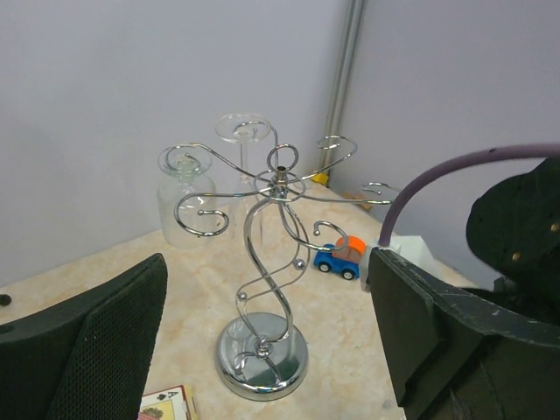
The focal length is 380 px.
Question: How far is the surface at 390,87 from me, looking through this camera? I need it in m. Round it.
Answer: I'd say 0.86 meters.

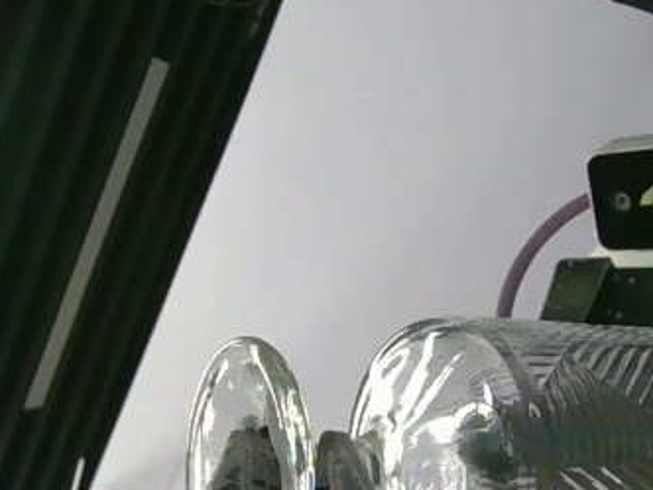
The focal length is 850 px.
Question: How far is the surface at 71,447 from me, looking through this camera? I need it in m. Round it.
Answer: I'd say 2.94 meters.

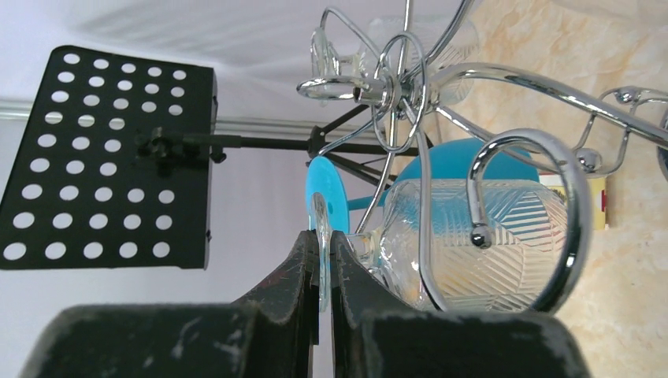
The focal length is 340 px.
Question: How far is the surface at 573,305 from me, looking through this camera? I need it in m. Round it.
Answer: I'd say 0.41 meters.

